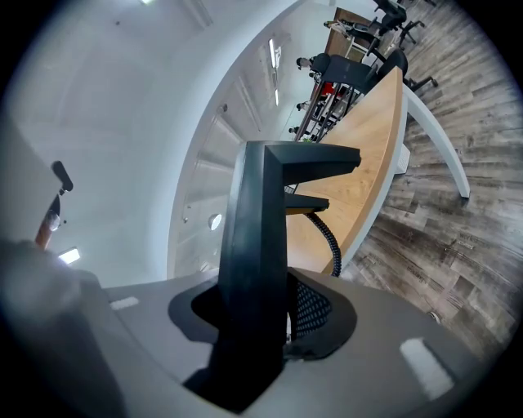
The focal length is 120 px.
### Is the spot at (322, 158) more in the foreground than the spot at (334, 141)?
Yes.

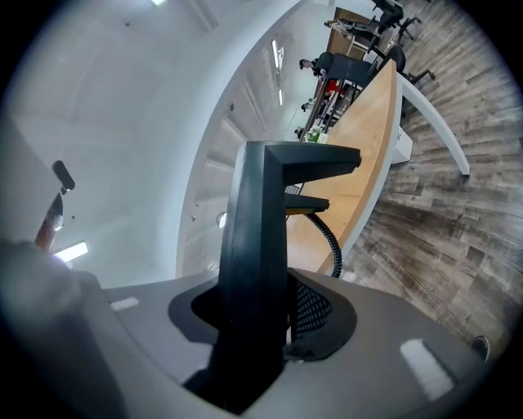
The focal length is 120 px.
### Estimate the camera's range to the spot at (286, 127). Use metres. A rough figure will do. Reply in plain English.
It's roughly 5.8 metres from the lens.

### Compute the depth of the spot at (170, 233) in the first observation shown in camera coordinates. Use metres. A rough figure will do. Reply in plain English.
About 1.6 metres from the camera.

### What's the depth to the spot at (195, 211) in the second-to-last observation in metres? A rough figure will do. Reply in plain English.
The camera is 3.9 metres from the spot at (195, 211) in the second-to-last observation.

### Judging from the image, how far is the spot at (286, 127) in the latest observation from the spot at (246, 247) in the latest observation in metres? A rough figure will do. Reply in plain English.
Around 7.2 metres, point to point.

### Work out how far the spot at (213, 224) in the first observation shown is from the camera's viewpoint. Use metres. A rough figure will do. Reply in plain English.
Maybe 3.3 metres.

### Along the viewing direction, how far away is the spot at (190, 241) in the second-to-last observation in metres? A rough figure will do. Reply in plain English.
4.1 metres or so.

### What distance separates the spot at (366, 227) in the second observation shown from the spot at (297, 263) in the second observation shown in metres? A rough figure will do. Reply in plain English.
Close to 1.0 metres.

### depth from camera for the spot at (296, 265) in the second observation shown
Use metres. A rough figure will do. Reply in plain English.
Looks like 0.5 metres.

